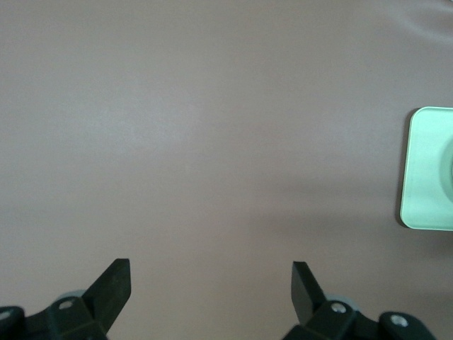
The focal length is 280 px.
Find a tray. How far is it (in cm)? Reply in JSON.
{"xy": [427, 170], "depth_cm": 59.7}
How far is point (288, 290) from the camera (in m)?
0.616
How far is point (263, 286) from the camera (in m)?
0.615
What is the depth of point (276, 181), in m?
0.598
